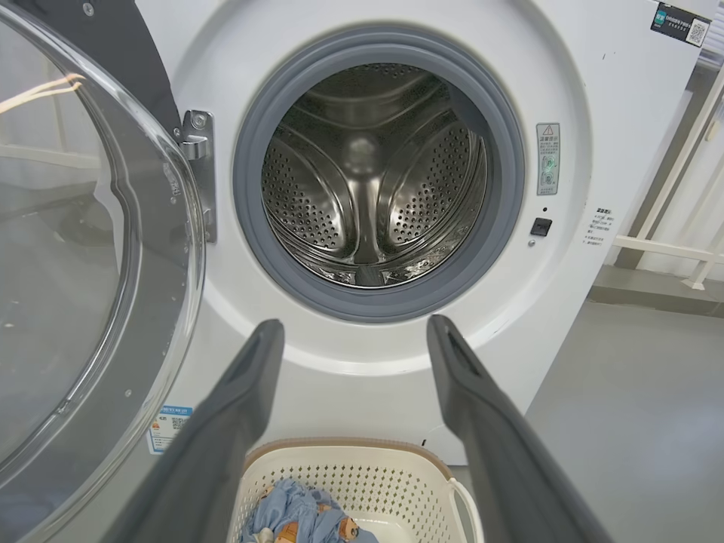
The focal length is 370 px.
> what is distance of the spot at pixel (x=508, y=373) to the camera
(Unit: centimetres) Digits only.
52.8
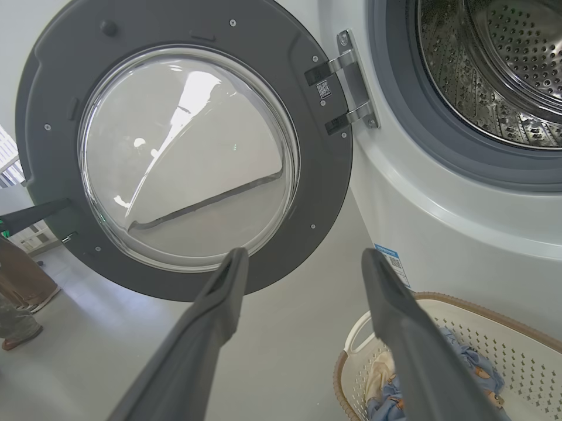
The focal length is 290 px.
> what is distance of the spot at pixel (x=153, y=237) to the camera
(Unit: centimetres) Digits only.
40.3
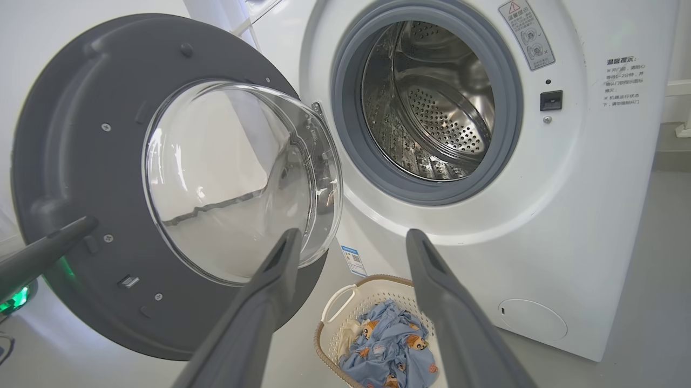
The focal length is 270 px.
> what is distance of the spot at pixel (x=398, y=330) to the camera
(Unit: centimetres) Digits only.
49.1
